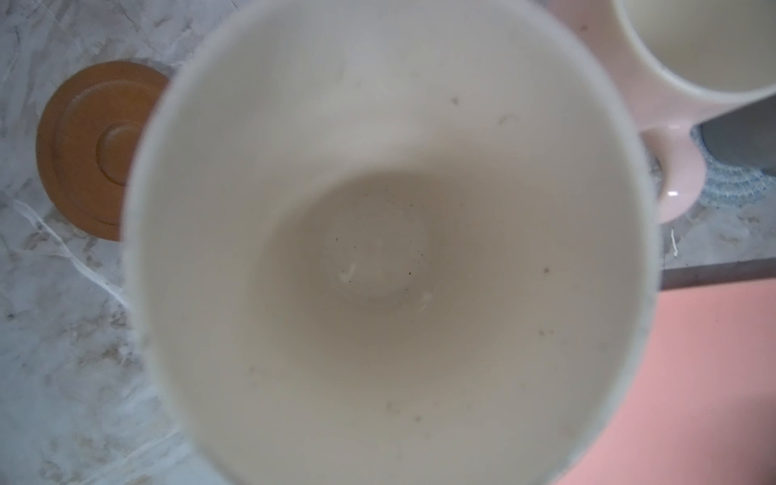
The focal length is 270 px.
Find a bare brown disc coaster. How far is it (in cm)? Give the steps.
Pixel: (98, 108)
Opposite edges: (67, 218), (116, 61)
Size in the image = √((116 - 67)² + (218 - 61)²) = 164 px
Physical size ≈ 10.1 cm
Depth = focal length · physical size / size in the image = 270 · 10.1 / 164 = 16.6 cm
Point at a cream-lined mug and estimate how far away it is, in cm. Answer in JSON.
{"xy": [683, 39], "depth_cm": 12.6}
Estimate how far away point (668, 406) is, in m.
0.196
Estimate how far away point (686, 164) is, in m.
0.098
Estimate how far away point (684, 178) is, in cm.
9.8
